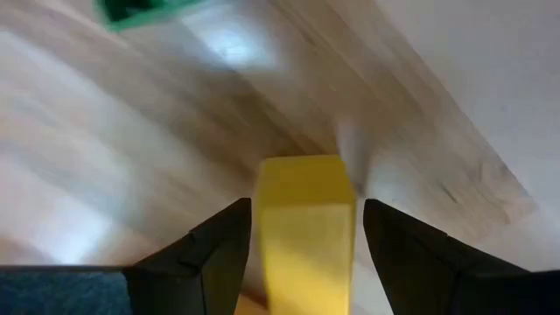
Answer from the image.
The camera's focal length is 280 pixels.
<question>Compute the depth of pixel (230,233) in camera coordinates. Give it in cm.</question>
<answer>7.6</answer>
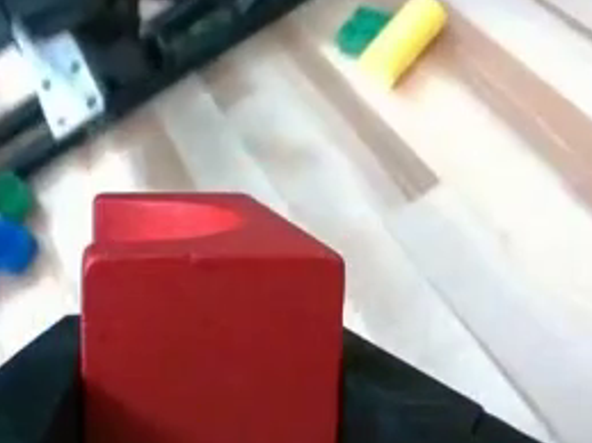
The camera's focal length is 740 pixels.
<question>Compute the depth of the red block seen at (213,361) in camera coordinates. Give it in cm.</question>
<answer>8.4</answer>
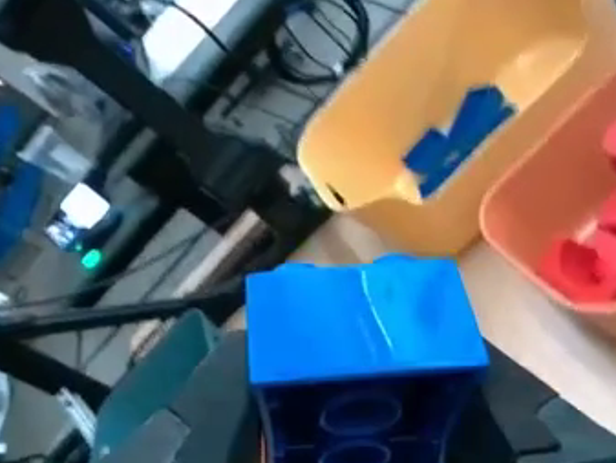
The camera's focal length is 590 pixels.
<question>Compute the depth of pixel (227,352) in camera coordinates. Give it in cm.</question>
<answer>9.3</answer>
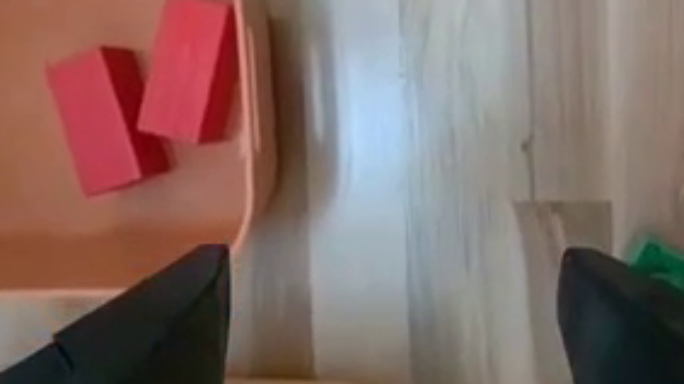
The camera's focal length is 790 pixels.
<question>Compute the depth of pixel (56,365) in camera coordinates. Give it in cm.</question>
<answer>7.0</answer>
